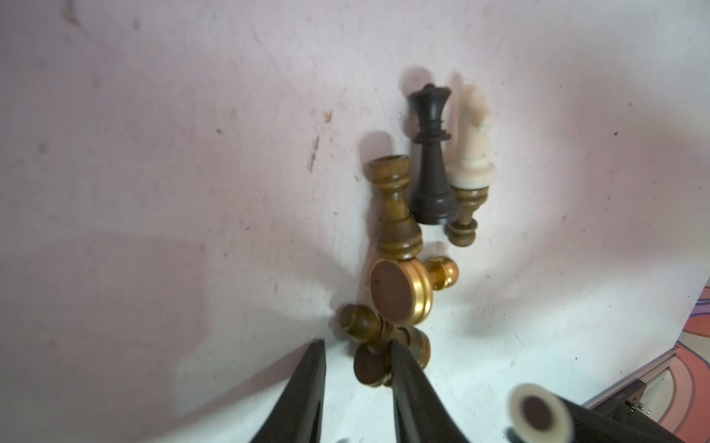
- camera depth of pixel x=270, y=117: 67 mm
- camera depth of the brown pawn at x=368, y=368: 99 mm
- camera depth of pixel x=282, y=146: 70 mm
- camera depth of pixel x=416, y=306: 80 mm
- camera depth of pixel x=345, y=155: 79 mm
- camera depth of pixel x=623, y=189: 177 mm
